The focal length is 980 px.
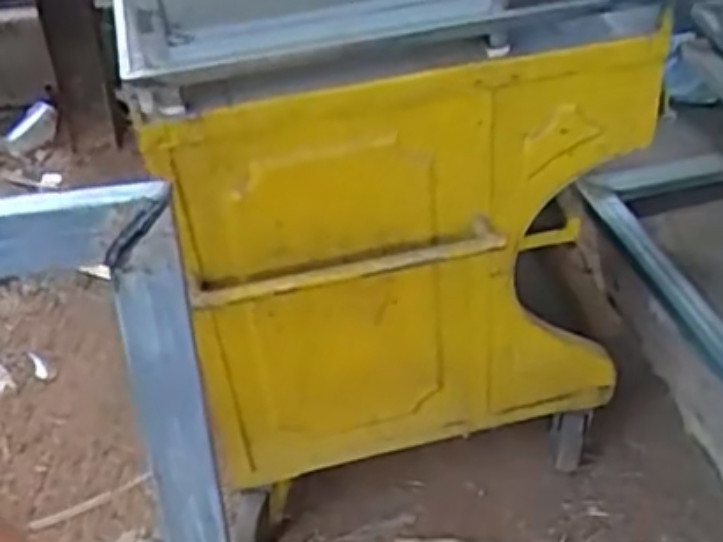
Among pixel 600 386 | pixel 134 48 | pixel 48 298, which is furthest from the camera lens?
pixel 48 298

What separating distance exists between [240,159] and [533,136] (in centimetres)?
35.8

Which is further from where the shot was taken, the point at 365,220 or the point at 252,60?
the point at 365,220

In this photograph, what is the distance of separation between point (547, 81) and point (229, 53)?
37.7 centimetres

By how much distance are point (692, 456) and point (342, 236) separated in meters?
0.809

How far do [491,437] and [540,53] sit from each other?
0.743m

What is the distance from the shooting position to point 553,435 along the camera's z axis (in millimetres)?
1628

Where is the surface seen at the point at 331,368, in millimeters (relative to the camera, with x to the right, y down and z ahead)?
(-42, 137, 1387)

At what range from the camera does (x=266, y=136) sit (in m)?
1.118

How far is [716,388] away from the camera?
163.7cm

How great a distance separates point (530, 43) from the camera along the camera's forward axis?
1.123 metres

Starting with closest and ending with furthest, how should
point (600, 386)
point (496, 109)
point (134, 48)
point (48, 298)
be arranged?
point (134, 48) < point (496, 109) < point (600, 386) < point (48, 298)

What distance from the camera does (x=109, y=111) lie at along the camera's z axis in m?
2.307

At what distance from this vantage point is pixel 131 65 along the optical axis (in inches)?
40.69

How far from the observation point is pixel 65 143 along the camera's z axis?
2.299 m

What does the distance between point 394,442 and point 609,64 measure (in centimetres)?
67.7

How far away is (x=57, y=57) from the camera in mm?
2199

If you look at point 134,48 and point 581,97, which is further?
point 581,97

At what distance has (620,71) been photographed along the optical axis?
1.171m

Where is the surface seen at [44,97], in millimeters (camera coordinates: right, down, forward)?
(-736, -404, 2343)

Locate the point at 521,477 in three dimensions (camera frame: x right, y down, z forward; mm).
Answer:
(263, 339, 1602)

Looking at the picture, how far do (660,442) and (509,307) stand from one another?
0.493m

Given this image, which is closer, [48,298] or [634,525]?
[634,525]
